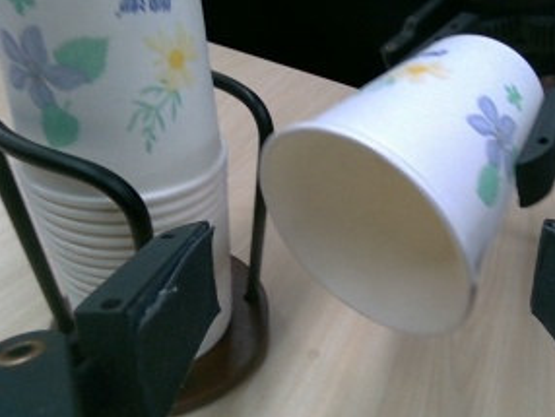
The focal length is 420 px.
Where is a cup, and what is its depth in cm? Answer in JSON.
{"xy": [387, 173], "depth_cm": 9.1}
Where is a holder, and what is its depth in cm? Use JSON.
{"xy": [229, 361], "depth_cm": 20.4}
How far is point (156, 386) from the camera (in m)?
0.07
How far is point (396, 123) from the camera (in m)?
0.10
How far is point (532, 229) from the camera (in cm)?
37.2
